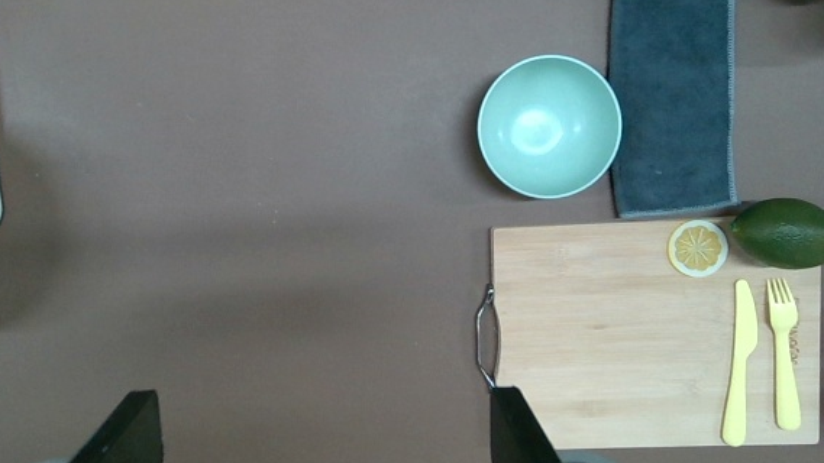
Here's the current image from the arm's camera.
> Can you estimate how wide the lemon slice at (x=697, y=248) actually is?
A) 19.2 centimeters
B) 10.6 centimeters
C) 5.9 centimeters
C) 5.9 centimeters
